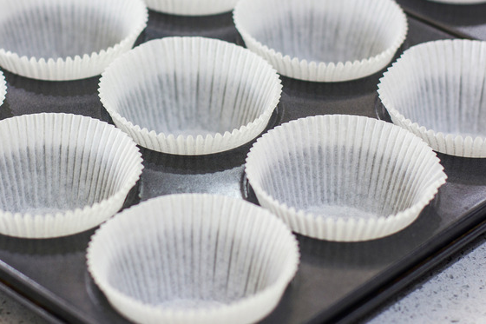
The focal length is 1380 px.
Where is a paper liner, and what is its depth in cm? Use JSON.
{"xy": [343, 176], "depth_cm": 48.9}
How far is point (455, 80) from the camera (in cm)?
52.7
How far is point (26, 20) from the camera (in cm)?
56.5
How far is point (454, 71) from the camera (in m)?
0.525
